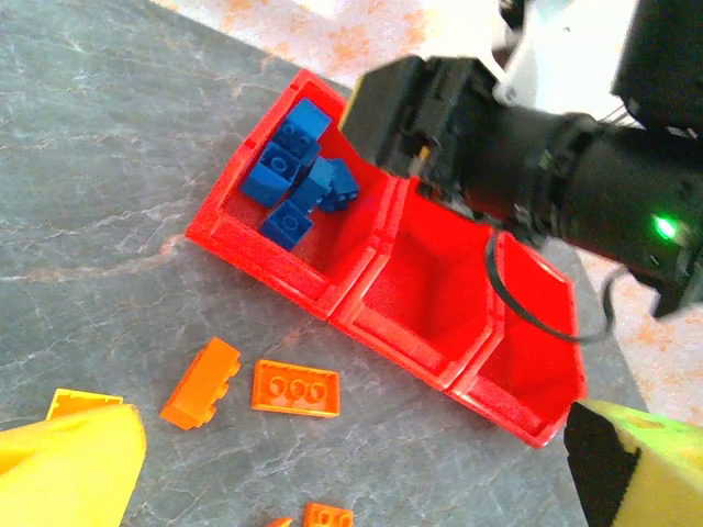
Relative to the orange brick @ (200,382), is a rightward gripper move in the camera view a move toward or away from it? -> Away from
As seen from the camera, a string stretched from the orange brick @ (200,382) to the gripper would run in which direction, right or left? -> Right
